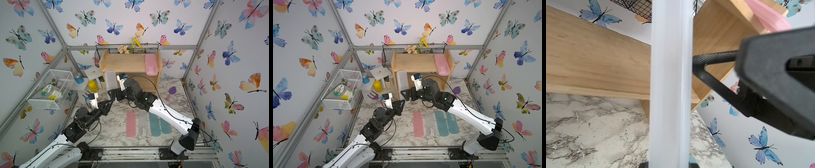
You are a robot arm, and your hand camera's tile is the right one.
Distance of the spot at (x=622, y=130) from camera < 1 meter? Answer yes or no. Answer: yes
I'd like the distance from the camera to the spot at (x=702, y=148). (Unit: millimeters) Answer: 691
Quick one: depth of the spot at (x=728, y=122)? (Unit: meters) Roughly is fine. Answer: 0.83
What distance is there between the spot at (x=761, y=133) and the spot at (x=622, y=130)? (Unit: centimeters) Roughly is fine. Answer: 59
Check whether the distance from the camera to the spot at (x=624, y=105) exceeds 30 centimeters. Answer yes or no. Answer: yes
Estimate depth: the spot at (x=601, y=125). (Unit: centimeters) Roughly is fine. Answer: 44
